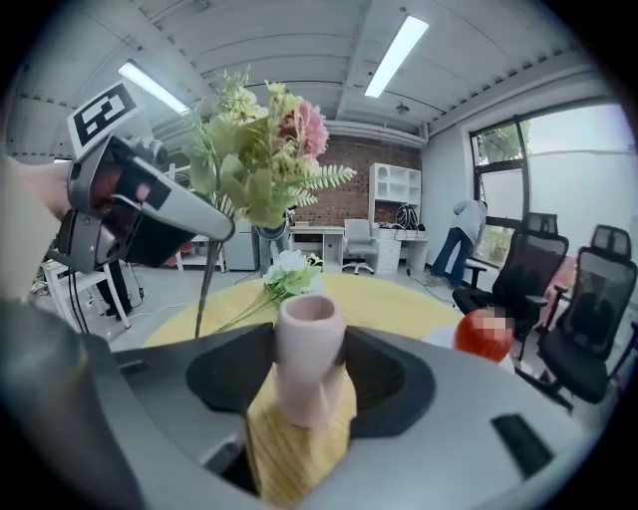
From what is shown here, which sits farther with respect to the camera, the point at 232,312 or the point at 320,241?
the point at 320,241

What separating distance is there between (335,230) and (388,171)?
57.28 inches

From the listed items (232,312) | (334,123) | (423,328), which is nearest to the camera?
(423,328)

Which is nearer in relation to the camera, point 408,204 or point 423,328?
point 423,328

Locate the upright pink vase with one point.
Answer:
[309, 339]

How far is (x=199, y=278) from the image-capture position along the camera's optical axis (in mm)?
2101

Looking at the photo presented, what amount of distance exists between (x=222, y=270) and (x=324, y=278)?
99.07 inches

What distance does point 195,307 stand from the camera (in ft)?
0.955

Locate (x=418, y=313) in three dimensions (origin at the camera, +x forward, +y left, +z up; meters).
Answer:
(0.266, -0.221, -0.124)

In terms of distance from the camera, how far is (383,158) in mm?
2462

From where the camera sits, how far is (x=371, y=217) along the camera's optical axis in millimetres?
2536

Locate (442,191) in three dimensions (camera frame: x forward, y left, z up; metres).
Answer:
(2.072, -2.287, 1.106)

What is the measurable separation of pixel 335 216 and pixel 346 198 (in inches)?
15.47

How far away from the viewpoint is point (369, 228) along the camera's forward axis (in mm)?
2498

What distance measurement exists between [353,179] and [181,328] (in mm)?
2973

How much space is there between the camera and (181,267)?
7.724 ft

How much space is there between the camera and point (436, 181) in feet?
7.130

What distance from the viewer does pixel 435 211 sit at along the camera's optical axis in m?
2.291
